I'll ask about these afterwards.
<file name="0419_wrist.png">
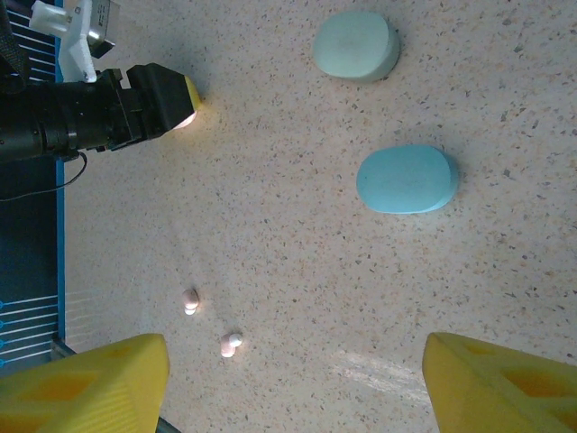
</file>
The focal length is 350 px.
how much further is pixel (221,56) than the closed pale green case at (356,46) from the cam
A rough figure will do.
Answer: 13 cm.
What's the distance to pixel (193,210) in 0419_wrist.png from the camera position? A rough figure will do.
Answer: 39 cm.
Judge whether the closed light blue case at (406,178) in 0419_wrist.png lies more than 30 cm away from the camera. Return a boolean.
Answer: False
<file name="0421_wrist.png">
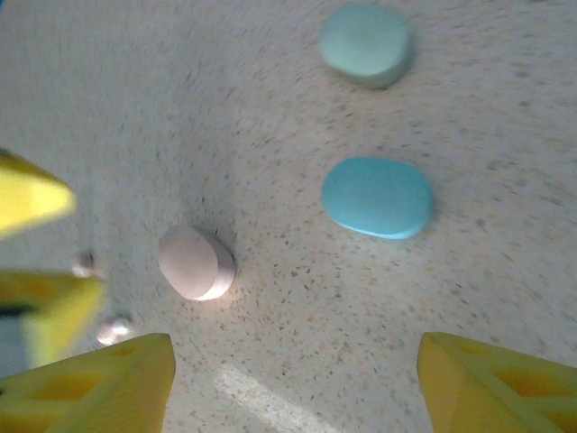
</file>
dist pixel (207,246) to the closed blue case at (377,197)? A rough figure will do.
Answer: 11 cm.
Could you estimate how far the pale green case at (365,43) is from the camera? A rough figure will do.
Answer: 21 cm.
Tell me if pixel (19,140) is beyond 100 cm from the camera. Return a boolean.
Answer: False
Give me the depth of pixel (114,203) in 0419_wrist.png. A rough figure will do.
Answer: 52 cm.
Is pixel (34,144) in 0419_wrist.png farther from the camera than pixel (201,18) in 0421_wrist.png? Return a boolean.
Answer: False
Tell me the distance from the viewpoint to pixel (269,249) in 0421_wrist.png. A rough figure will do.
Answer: 24 cm.
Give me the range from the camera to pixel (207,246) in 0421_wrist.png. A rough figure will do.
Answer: 23 cm.
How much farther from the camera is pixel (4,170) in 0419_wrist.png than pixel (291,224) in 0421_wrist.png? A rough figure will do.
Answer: 42 cm.
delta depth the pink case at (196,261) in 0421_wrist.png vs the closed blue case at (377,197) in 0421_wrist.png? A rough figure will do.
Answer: 5 cm.
